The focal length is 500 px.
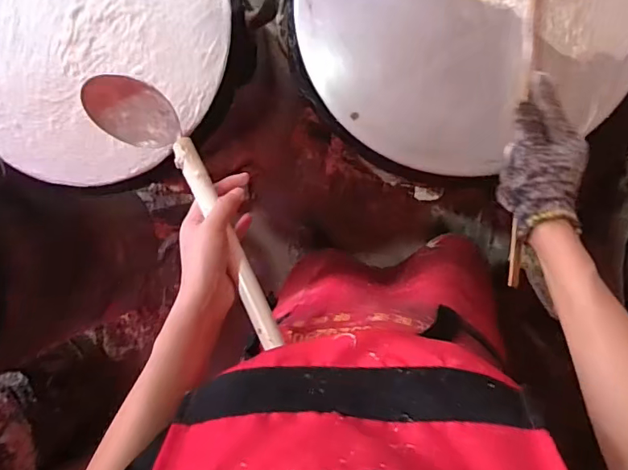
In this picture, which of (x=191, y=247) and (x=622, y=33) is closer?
(x=191, y=247)

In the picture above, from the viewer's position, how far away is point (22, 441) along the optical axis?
1021mm

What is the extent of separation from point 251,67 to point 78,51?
208 millimetres

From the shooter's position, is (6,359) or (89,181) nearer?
(89,181)

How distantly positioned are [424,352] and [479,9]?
1.226 feet

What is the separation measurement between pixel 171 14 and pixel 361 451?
0.527 m

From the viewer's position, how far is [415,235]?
4.304 feet

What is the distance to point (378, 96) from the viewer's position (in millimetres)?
552

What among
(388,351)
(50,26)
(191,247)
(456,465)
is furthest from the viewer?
(50,26)

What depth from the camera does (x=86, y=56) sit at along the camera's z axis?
598 millimetres

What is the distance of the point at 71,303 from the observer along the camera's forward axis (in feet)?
2.853

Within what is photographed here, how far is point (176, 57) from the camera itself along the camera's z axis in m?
0.585

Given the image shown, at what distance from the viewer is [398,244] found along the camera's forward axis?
1311 mm

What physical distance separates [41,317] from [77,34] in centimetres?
43.8

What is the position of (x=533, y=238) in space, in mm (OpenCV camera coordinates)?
(205, 3, 462)

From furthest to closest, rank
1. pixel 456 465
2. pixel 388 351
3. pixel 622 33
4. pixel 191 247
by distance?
pixel 622 33
pixel 191 247
pixel 388 351
pixel 456 465

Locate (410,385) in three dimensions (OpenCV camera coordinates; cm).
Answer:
(6.4, 10.1, 33.1)

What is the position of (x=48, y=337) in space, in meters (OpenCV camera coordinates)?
(-0.455, 0.176, 0.850)

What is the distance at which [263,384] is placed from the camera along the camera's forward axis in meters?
0.341

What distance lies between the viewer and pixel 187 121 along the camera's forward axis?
1.944ft

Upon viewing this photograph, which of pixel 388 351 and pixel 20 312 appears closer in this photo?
pixel 388 351

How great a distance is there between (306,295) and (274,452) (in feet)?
1.214

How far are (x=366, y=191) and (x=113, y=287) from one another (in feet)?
2.133
